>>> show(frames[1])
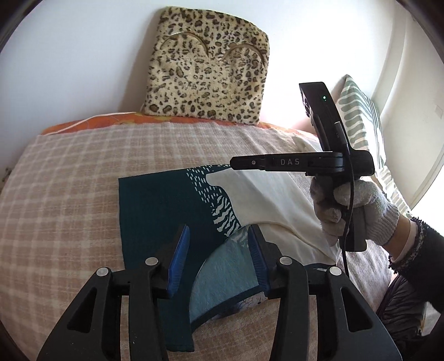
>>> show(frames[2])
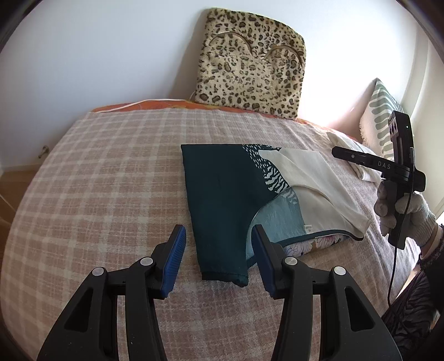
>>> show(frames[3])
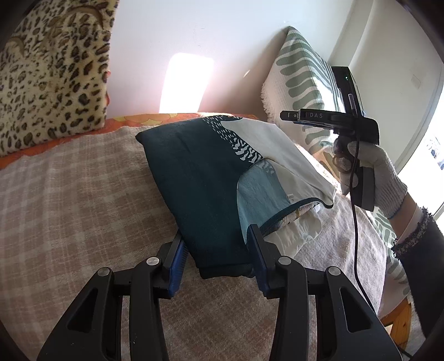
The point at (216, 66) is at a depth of 43.7 cm.
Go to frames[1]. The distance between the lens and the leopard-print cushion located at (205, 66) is 40.4 cm.
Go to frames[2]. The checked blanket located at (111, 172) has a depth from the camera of 22.7 cm.
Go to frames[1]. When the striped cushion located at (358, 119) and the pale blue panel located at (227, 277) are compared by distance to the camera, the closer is the pale blue panel.
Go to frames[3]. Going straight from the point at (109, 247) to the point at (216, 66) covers 53.2 cm.
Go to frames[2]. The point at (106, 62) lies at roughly 38.8 cm from the camera.
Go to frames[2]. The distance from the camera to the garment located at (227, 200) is 21.0 cm.
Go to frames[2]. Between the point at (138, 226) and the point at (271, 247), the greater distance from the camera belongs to the point at (138, 226).
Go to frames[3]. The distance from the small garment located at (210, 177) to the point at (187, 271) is 9.3 cm.
